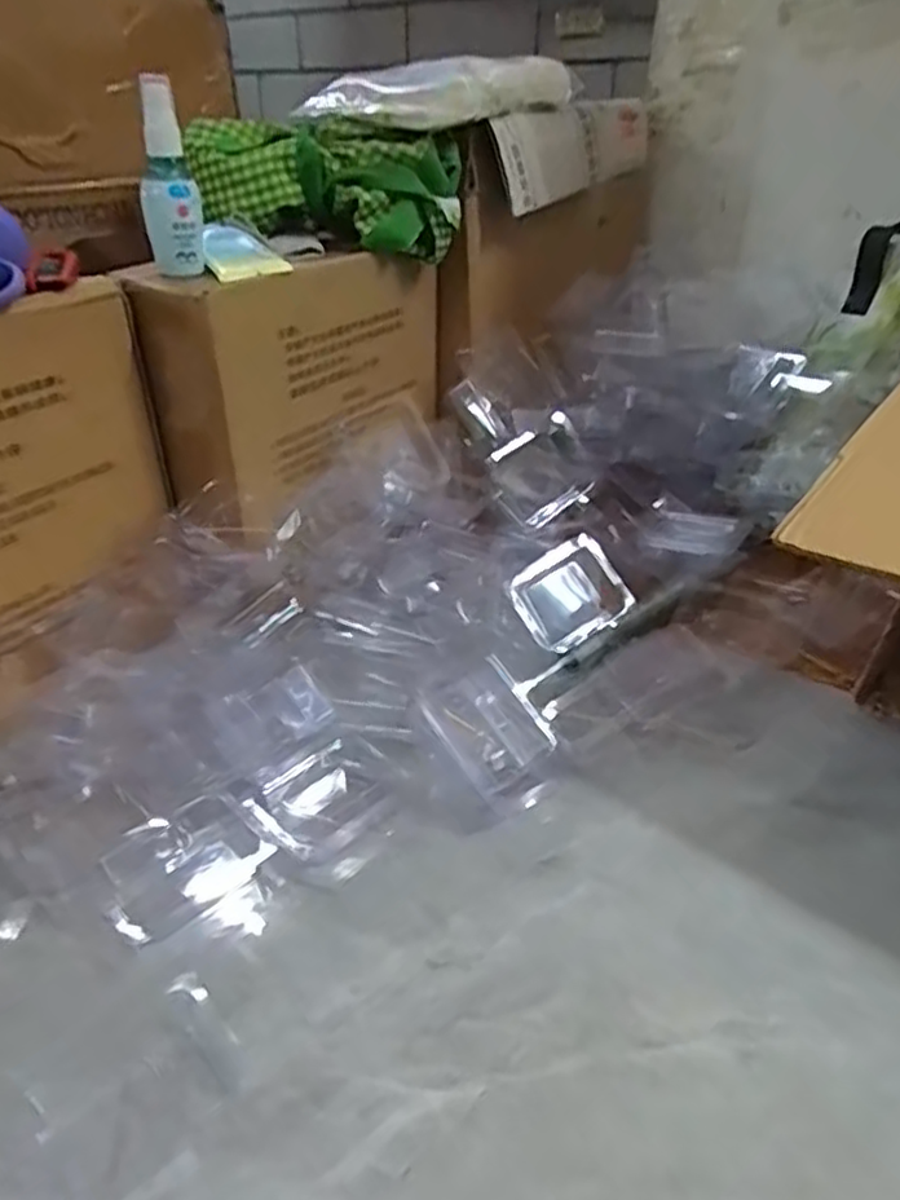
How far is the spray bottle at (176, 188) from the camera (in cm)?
55.3
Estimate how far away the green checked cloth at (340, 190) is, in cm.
66.5
